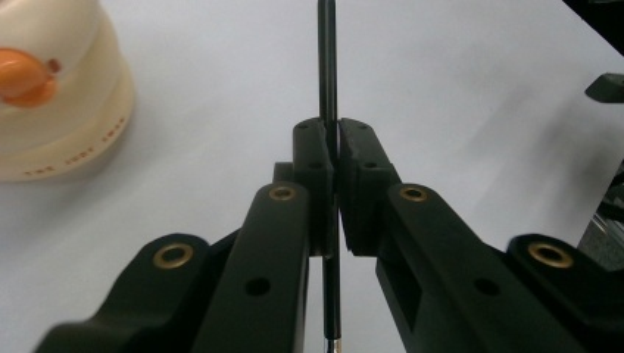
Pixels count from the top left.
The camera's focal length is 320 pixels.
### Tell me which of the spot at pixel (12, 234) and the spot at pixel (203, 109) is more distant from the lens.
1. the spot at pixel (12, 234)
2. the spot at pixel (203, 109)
2

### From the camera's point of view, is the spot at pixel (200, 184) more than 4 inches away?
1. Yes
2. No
1

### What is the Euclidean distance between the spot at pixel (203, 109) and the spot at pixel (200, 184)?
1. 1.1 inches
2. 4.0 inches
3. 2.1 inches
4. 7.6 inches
3

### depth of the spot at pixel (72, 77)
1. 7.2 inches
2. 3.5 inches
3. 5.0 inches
3

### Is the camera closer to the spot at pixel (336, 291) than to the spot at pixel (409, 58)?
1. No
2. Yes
2

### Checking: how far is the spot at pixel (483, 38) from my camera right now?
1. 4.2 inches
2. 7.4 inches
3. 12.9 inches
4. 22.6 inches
3

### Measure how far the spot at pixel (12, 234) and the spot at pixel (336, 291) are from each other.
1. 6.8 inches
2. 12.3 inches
1

